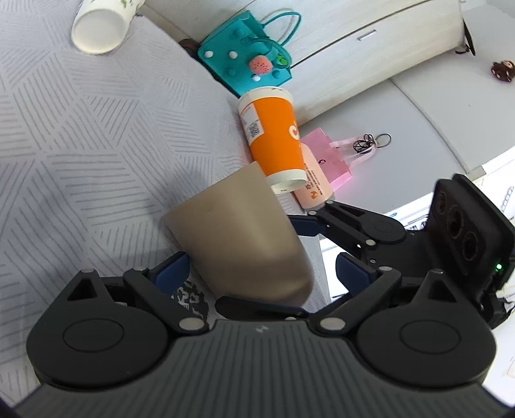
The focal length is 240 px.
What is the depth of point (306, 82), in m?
1.021
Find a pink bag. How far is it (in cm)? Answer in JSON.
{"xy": [337, 157], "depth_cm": 97.3}
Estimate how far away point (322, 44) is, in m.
0.847
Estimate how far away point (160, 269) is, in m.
0.105
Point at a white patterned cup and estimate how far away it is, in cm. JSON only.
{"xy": [100, 23], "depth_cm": 12.3}
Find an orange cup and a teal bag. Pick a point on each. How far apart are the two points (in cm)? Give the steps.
Orange cup: at (265, 109), depth ~ 30.3 cm
Teal bag: at (228, 51), depth ~ 66.5 cm
Difference across the image ~ 37.3 cm
Depth difference = 66.5 - 30.3 = 36.2 cm
Straight-line distance = sqrt(difference across the image**2 + depth difference**2) = sqrt(37.3**2 + 36.2**2) = 52.0 cm
